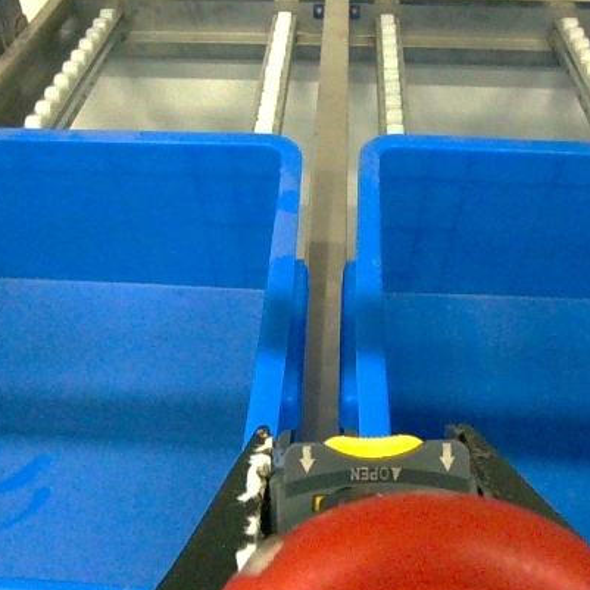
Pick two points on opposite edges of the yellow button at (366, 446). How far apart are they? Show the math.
Actual size ≈ 1.3 cm
Edge pixels: (331, 447), (418, 445)
Apparent size = √((418 − 331)² + (447 − 445)²) = 87 px
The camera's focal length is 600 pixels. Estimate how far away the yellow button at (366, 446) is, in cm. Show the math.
Depth = focal length × actual size ÷ apparent size = 600 × 1.3 ÷ 87 = 9.0 cm
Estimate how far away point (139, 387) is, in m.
0.48
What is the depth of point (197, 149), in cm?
42.7
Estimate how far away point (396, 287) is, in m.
0.53
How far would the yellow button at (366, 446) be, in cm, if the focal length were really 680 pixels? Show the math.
Depth = focal length × actual size ÷ apparent size = 680 × 1.3 ÷ 87 = 10.2 cm
